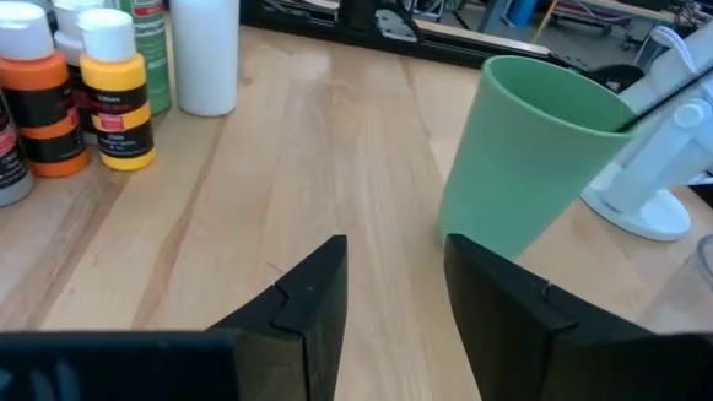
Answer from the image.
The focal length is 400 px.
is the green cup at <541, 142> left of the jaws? no
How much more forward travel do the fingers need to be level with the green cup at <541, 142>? 0.097 m
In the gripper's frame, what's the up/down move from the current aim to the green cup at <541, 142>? 0.005 m up
